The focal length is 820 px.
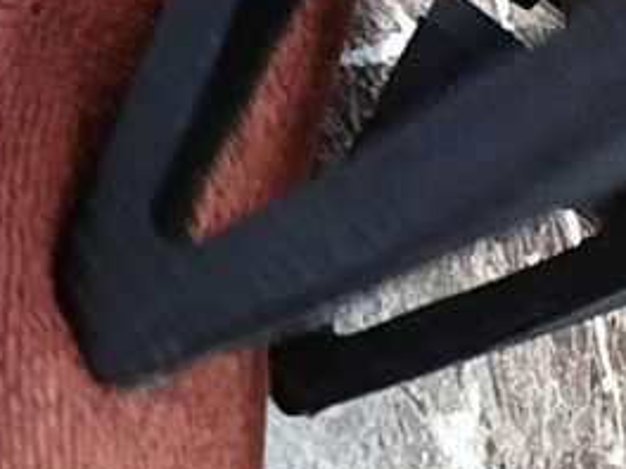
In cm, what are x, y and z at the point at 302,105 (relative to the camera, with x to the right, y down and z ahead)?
(-0.1, -1.5, 9.6)

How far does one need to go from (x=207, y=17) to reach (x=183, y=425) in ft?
0.144

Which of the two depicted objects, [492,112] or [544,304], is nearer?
[492,112]

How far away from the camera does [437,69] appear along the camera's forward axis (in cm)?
13.8

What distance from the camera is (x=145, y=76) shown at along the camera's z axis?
7.7 cm

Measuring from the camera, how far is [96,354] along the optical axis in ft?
0.258

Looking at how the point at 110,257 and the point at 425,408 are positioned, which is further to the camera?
the point at 425,408

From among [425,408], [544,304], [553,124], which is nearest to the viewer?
[553,124]

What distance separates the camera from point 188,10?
76 mm

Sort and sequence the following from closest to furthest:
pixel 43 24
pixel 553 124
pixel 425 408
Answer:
pixel 553 124
pixel 43 24
pixel 425 408

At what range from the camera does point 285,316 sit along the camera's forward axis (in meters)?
0.071

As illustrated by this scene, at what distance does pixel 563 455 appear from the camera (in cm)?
19.9

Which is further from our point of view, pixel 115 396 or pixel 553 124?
pixel 115 396

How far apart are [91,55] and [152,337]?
31 mm

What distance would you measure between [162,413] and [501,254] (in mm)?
125

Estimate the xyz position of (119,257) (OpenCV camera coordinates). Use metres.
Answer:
(-0.019, 0.002, 0.077)

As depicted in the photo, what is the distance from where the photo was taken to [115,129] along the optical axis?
0.079m

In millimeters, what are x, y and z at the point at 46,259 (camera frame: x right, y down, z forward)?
(-27, 3, 80)

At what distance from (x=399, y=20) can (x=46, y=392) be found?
13.4 centimetres

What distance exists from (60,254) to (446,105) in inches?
1.67

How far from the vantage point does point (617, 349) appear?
8.71 inches

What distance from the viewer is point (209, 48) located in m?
0.075
